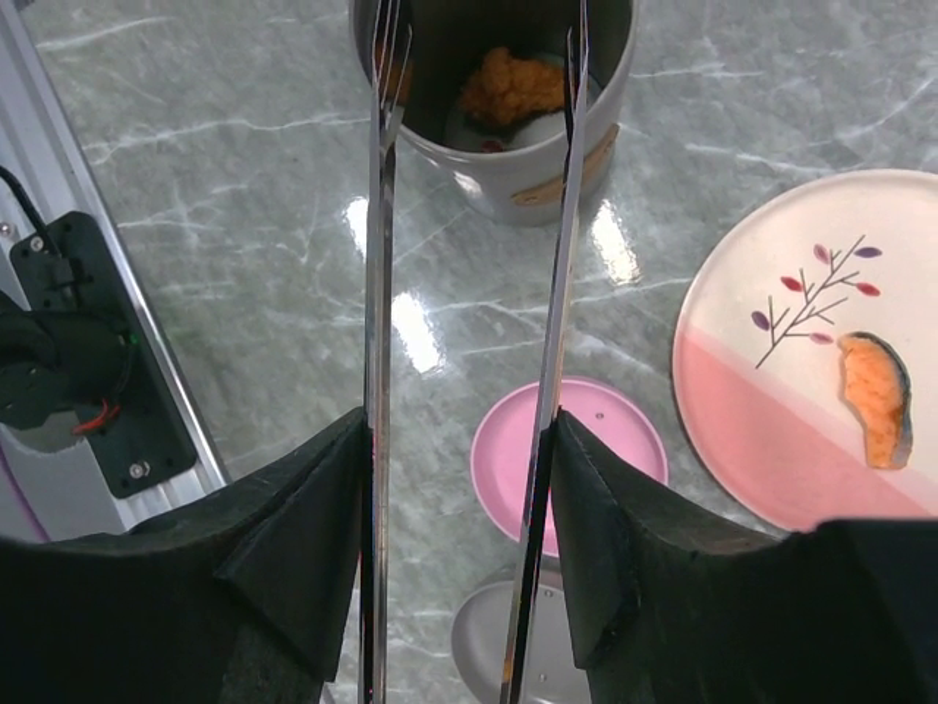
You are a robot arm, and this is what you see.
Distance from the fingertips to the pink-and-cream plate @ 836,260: 27.7 cm.
